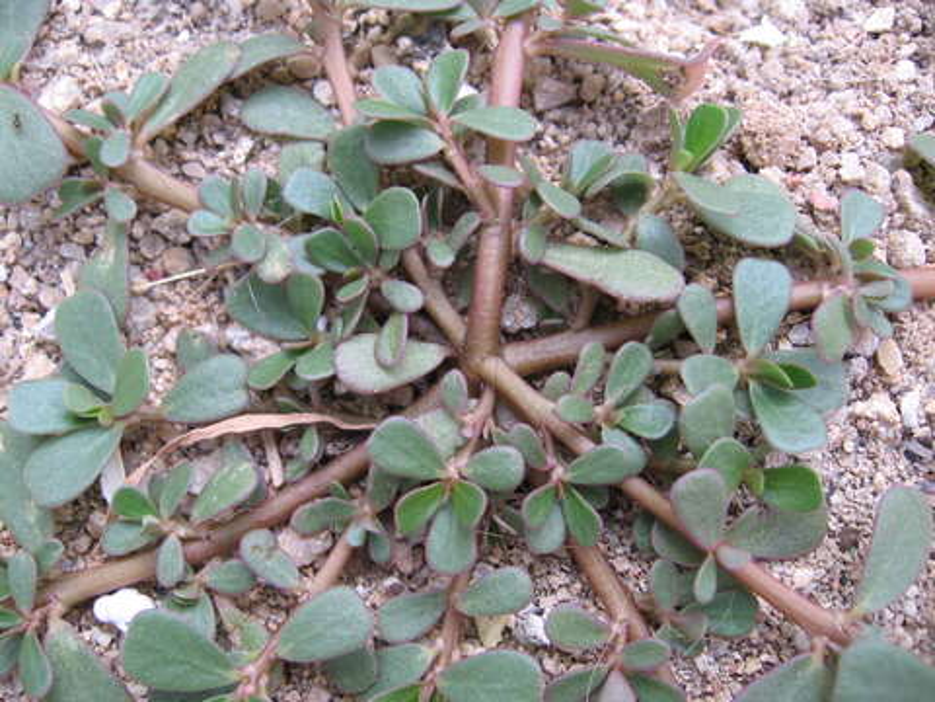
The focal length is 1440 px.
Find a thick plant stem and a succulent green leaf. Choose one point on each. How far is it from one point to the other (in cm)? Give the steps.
Thick plant stem: at (219, 537), depth ≈ 21.7 cm
Succulent green leaf: at (616, 272), depth ≈ 21.5 cm
Gap in the image plane ≈ 7.2 cm
Depth gap = 21.7 − 21.5 = 0.2 cm
Straight-line distance = √(gap in the image plane² + depth gap²) = √(7.2² + 0.2²) = 7.2 cm
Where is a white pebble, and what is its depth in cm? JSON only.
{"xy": [121, 607], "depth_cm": 21.6}
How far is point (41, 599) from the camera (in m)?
0.215
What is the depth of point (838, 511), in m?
0.223
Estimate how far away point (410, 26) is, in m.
0.247
